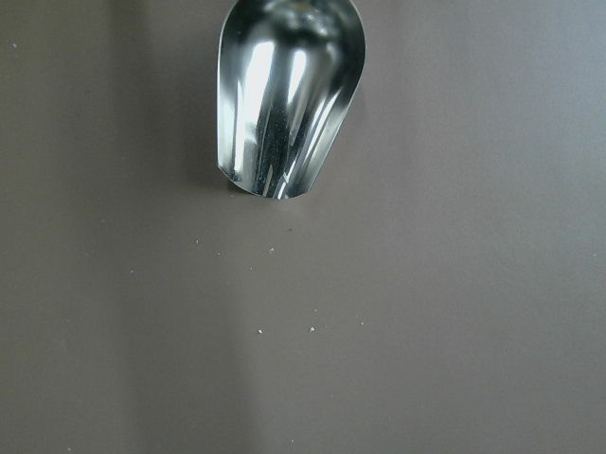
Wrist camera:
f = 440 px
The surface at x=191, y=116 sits 13.0 in from the camera.
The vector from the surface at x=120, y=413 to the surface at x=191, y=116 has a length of 9.2 in.
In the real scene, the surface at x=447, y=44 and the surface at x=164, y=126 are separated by 8.7 in, point to point.
